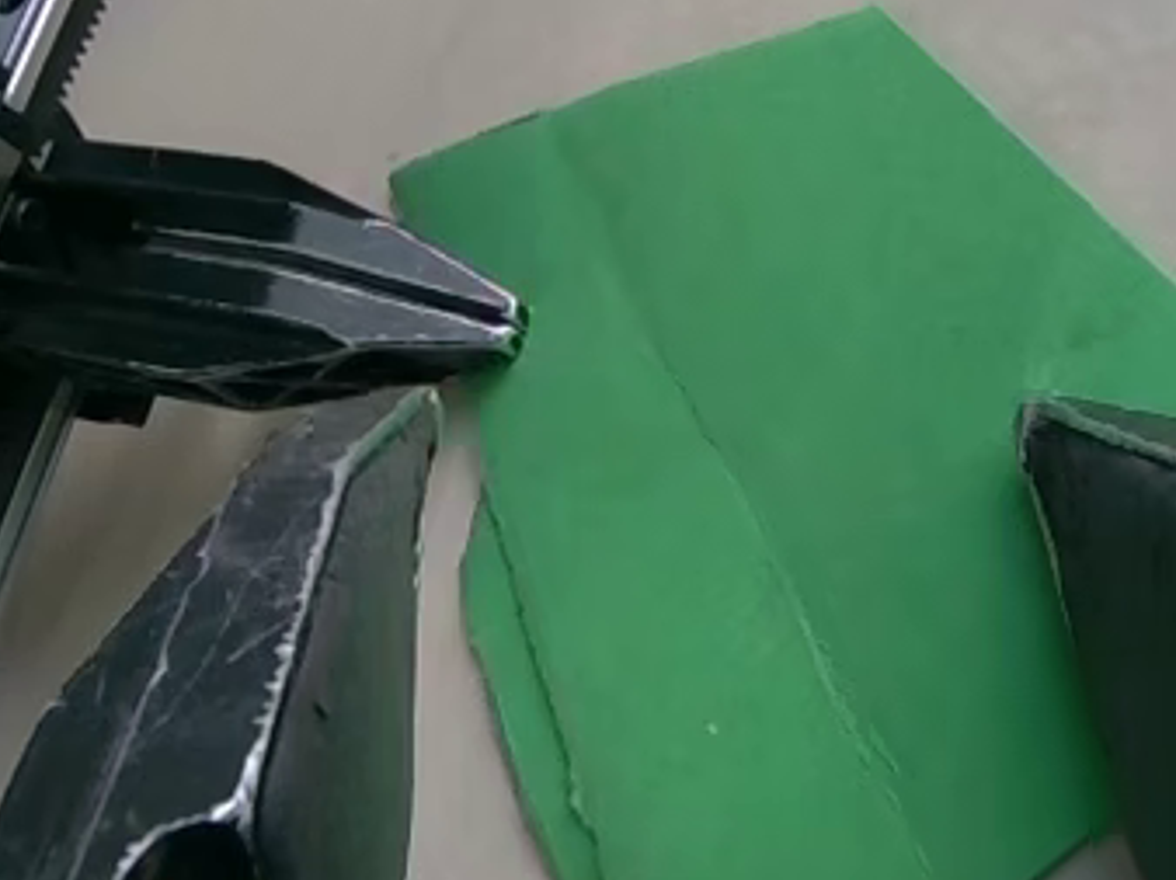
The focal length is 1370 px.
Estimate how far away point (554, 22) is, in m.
0.208
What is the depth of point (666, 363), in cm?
14.7
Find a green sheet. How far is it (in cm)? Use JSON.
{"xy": [767, 627], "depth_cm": 11.9}
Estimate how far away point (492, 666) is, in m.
0.146
